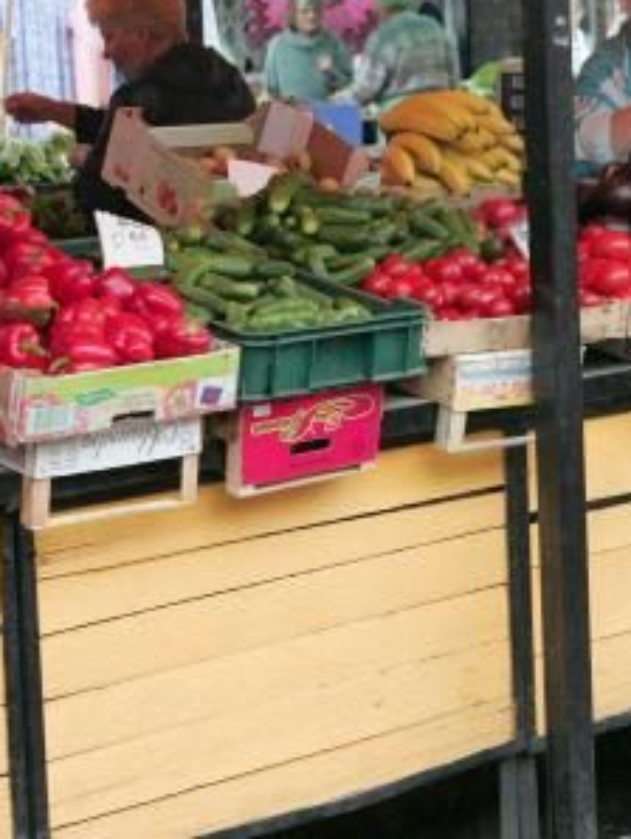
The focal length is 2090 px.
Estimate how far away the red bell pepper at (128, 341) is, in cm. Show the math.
Opposite edges: (131, 312), (131, 363)
True size ≈ 9.3 cm
Apparent size = 363 − 312 = 51 px
Distance = focal length × true size / apparent size = 2090 × 9.3 / 51 = 381.1 cm
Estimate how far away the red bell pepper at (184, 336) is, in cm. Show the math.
Opposite edges: (154, 339), (214, 339)
True size ≈ 11.2 cm
Apparent size = 214 − 154 = 60 px
Distance = focal length × true size / apparent size = 2090 × 11.2 / 60 = 390.1 cm
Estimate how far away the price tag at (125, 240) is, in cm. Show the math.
Opposite edges: (98, 242), (164, 242)
True size ≈ 13.5 cm
Apparent size = 164 − 98 = 66 px
Distance = focal length × true size / apparent size = 2090 × 13.5 / 66 = 427.5 cm
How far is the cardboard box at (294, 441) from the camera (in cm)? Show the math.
Opposite edges: (226, 454), (381, 429)
True size ≈ 30.5 cm
Apparent size = √((381 − 226)² + (454 − 429)²) = 157 px
Distance = focal length × true size / apparent size = 2090 × 30.5 / 157 = 406.0 cm
